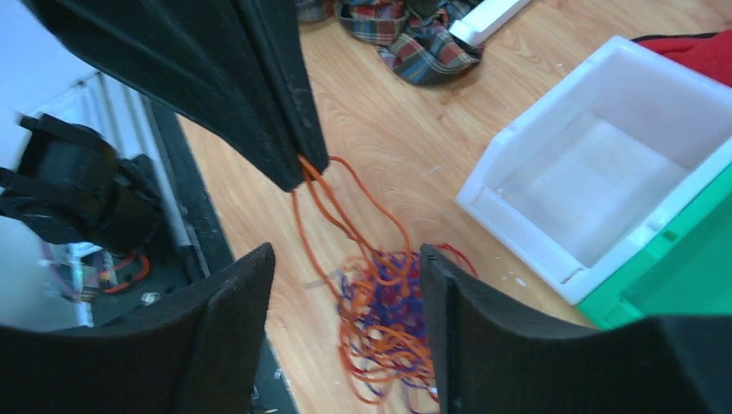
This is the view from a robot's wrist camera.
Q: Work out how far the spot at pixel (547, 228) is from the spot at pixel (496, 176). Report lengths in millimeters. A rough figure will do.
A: 64
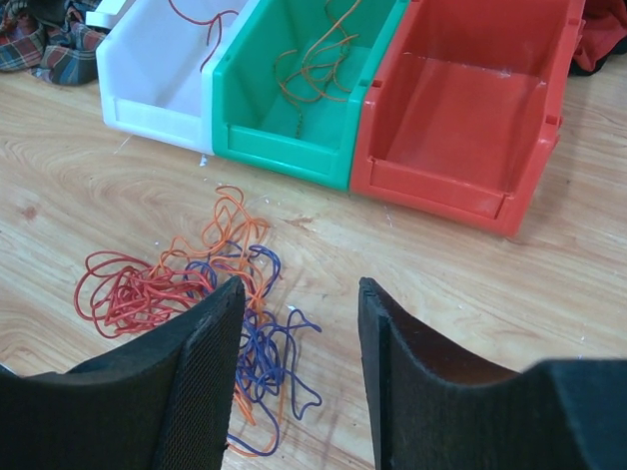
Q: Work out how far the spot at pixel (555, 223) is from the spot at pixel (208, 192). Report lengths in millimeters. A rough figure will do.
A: 279
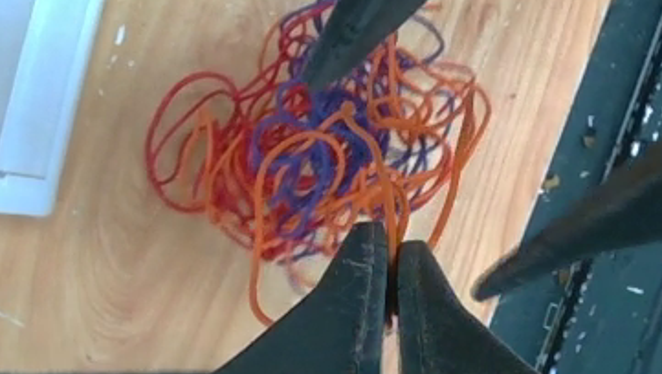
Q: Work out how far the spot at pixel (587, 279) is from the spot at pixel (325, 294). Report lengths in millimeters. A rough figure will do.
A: 312
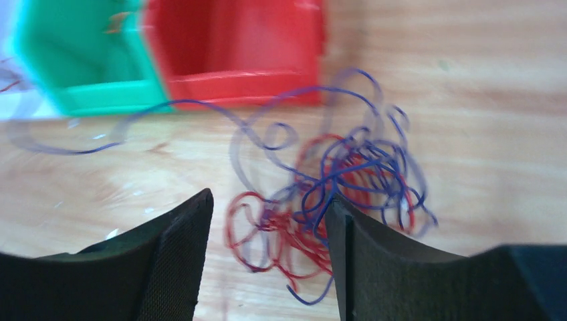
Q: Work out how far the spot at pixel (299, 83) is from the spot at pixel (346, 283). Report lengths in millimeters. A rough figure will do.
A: 139
